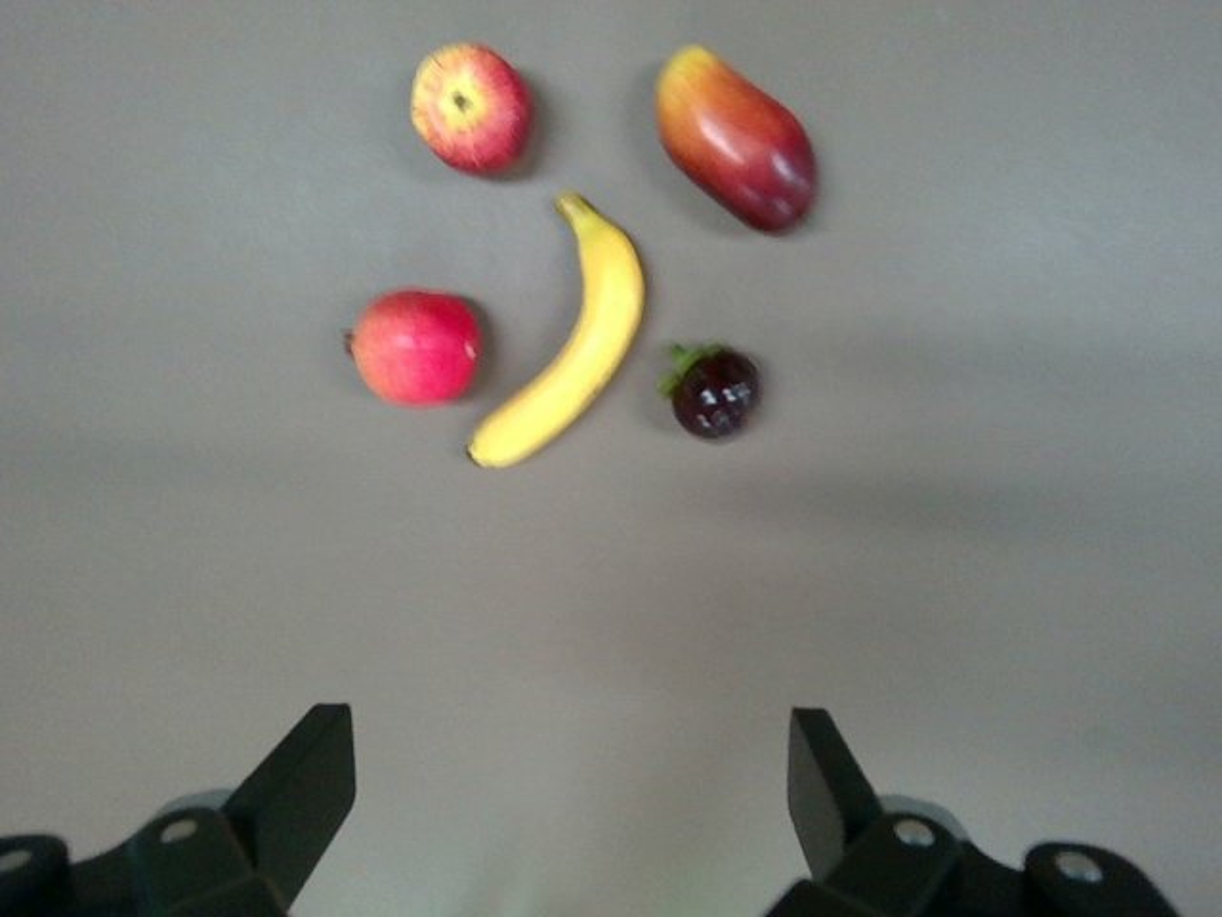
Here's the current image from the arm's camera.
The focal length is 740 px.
Query: Looking at the picture, what's the actual width of the small dark mangosteen in meters? A rough figure will do.
Result: 0.06 m
Query: Would a ruler show the apple as wider than 0.036 m?
Result: yes
Query: What would a ruler say the red-orange mango is, lengthwise in meters? A rough figure will do.
Result: 0.12 m
Query: Tell me how far into the scene the yellow banana sits, measured from the camera. Answer in meters. A rough figure will do.
Result: 0.48 m
